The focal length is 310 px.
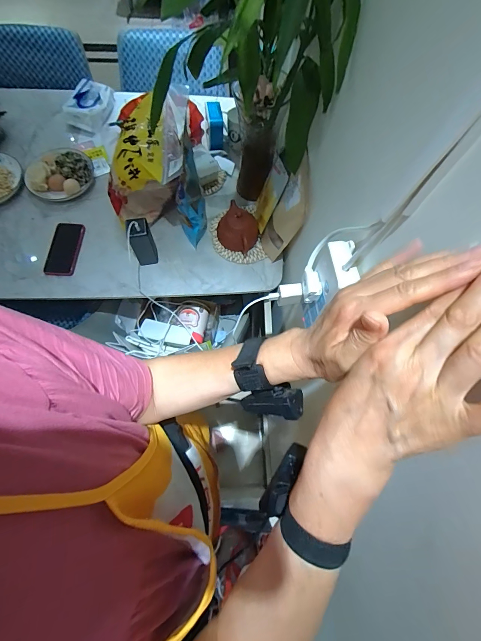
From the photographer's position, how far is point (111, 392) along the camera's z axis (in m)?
0.306

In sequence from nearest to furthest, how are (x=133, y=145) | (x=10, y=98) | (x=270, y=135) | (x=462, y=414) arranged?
(x=462, y=414) < (x=133, y=145) < (x=270, y=135) < (x=10, y=98)

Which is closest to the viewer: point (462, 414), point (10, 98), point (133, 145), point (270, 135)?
point (462, 414)

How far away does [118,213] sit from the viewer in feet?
2.605

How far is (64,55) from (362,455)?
1484mm

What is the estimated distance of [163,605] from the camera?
0.888ft

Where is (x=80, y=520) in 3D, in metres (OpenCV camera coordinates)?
(-0.115, 0.144, 0.221)

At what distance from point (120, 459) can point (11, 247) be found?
2.632 feet

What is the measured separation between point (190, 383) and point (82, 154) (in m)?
0.859

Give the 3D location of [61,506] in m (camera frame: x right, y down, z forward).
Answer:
(-0.123, 0.127, 0.210)

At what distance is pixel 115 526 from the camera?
0.803ft

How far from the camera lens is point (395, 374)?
206mm

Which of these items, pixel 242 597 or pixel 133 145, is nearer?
pixel 242 597

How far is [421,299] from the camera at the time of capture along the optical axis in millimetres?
219

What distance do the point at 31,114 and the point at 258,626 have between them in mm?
1404

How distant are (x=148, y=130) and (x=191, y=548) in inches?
30.83

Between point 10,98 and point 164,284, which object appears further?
point 10,98

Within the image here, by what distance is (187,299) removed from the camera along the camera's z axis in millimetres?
961

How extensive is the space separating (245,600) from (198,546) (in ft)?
0.337

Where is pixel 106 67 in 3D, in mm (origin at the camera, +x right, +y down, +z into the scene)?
(-889, -1675, 2037)

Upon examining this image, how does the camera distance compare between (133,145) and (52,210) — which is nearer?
(133,145)

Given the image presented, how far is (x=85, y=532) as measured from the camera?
221mm

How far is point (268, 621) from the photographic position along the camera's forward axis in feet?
0.803
